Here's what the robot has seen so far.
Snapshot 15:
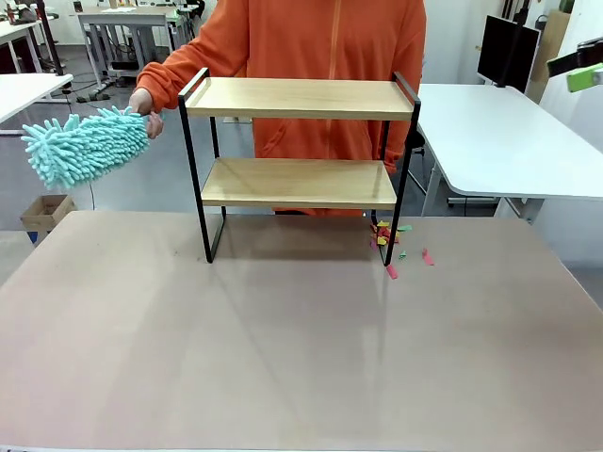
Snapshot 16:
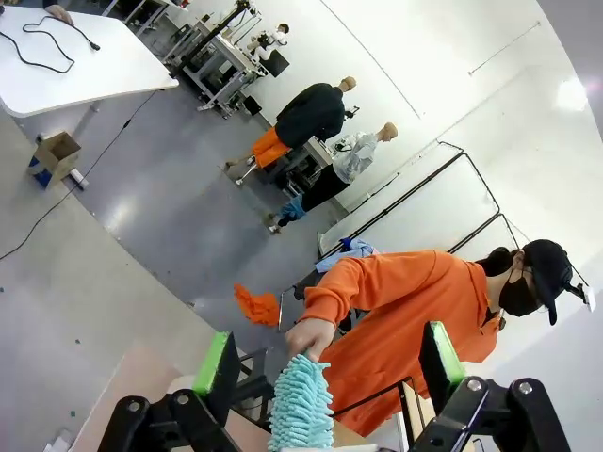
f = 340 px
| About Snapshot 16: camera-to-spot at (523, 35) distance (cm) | 377 |
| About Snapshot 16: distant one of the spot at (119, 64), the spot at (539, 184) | spot at (539, 184) |
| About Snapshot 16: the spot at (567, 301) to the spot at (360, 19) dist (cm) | 463 |
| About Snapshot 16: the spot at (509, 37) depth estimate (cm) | 386 |
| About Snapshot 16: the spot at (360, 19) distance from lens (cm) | 442 |
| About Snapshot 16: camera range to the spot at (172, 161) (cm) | 283 |
